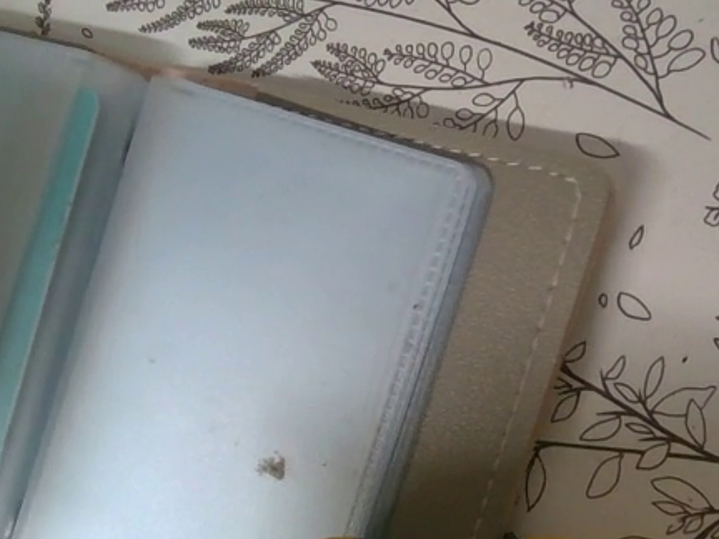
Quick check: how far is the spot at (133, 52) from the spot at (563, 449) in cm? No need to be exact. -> about 11 cm
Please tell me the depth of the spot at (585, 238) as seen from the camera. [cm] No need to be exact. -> about 9 cm
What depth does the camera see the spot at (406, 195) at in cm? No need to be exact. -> about 9 cm
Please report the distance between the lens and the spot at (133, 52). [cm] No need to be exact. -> about 13 cm
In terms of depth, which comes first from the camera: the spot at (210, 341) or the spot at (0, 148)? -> the spot at (210, 341)
